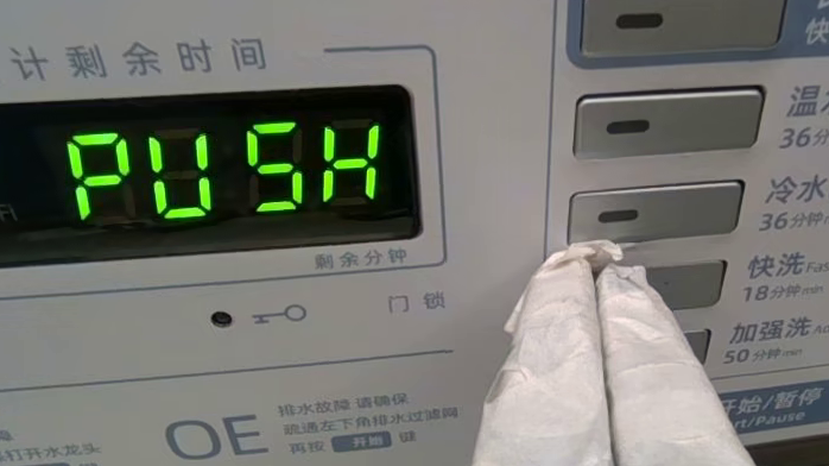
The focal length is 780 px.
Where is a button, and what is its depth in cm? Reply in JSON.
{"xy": [671, 123], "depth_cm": 10.5}
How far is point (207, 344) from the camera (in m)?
0.122
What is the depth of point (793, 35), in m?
0.098
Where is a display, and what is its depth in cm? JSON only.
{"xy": [12, 184], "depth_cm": 9.9}
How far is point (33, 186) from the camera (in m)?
0.100
